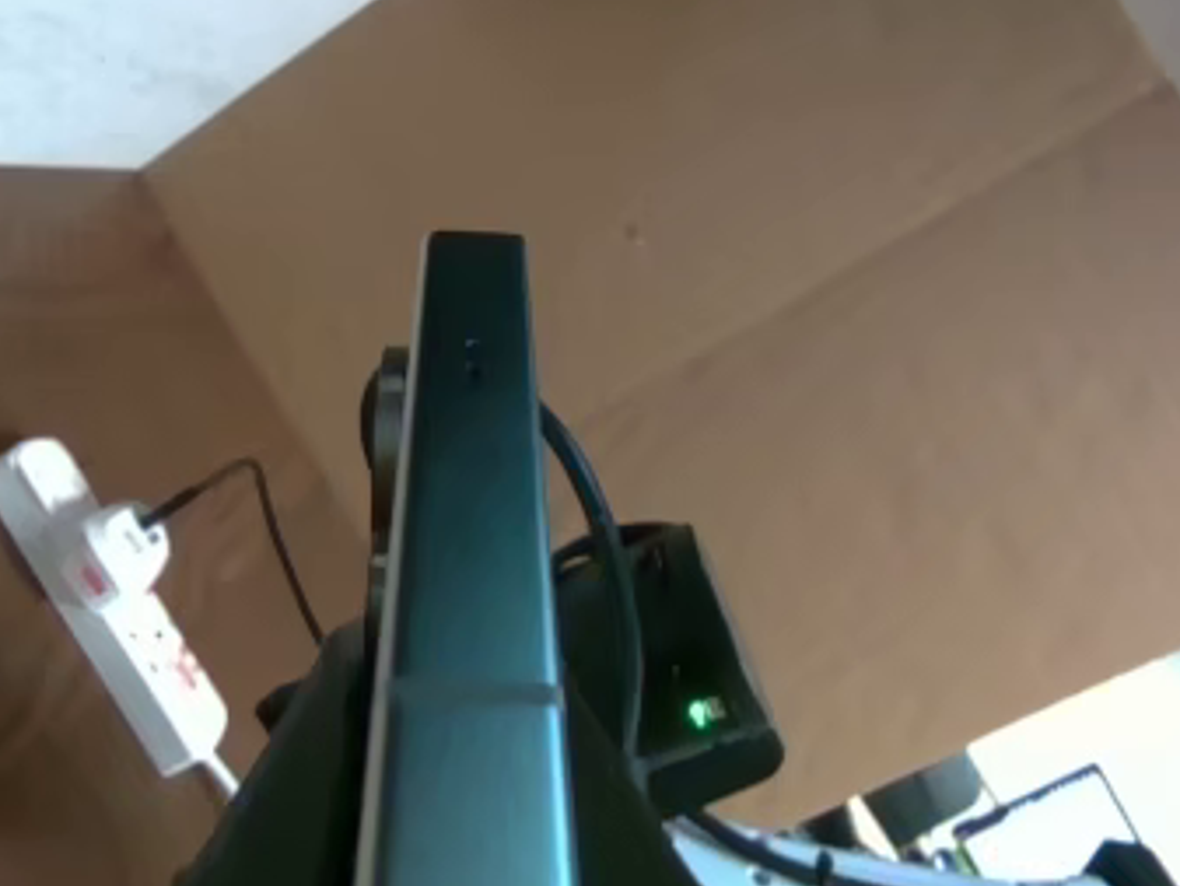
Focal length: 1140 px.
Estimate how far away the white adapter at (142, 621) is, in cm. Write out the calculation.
Actual size ≈ 20.5 cm
Endpoints: (28, 442), (218, 741)
Size in pixels = √((218 − 28)² + (741 − 442)²) = 354 px
Depth = focal length × actual size ÷ size in pixels = 1140 × 20.5 ÷ 354 = 66.0 cm
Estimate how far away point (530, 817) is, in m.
0.062
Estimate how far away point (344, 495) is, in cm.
105.8
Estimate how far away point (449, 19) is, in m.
0.981
